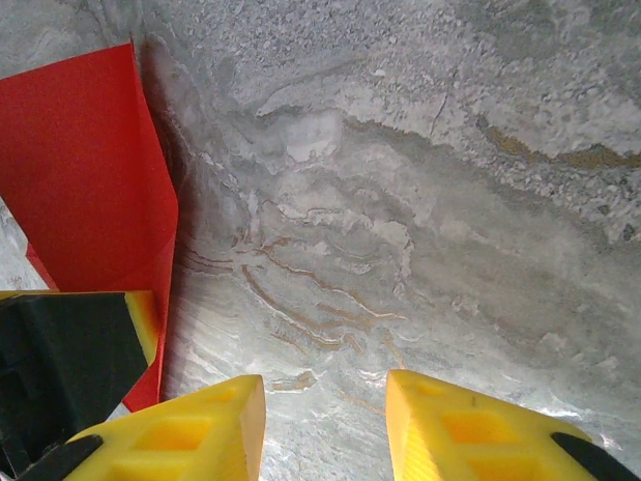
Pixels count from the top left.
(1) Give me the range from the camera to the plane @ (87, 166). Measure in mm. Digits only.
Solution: 191
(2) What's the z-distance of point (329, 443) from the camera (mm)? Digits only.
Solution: 150
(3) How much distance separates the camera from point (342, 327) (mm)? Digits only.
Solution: 139
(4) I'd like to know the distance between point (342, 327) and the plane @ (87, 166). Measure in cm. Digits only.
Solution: 14.4
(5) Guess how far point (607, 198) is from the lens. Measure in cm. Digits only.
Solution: 8.9
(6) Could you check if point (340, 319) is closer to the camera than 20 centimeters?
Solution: yep
